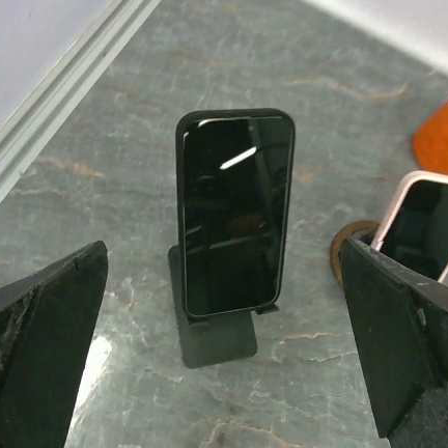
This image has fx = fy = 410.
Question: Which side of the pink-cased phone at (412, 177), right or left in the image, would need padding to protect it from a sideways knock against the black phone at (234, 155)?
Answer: left

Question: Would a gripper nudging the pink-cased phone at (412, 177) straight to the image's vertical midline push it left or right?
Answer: left

